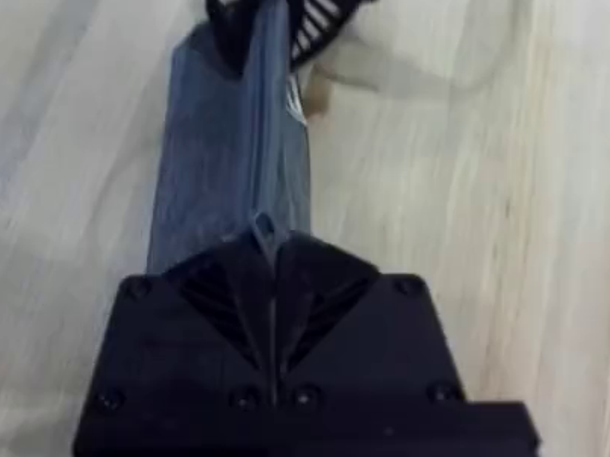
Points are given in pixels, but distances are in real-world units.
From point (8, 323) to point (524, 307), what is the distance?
0.294 m

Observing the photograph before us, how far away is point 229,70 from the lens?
0.868 feet

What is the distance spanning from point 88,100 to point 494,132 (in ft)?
0.846

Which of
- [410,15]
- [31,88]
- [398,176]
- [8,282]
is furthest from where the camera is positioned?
[410,15]

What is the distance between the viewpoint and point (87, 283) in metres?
0.290

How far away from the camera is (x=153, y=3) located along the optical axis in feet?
1.096

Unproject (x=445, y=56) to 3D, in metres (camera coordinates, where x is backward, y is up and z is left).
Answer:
(-0.378, 0.117, -0.095)

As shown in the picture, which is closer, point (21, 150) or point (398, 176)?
point (21, 150)

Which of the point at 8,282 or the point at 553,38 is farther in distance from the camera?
the point at 553,38

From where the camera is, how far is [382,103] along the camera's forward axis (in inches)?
14.07

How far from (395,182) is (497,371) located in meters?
0.126

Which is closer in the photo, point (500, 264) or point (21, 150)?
point (21, 150)

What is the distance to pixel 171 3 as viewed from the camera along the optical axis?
337 millimetres

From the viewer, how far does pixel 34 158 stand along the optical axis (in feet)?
0.973

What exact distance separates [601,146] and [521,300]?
0.130 m

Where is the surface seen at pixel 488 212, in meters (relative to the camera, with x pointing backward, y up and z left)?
(-0.358, 0.010, -0.115)

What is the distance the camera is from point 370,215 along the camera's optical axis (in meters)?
0.338

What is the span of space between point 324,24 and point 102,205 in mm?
153

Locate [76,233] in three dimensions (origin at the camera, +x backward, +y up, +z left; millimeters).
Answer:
(-294, -3, 124)

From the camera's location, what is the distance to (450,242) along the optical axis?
0.347 meters

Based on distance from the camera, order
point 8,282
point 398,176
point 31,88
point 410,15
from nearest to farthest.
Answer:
point 8,282 → point 31,88 → point 398,176 → point 410,15

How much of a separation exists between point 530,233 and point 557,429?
0.116 metres

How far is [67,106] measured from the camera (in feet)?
1.008
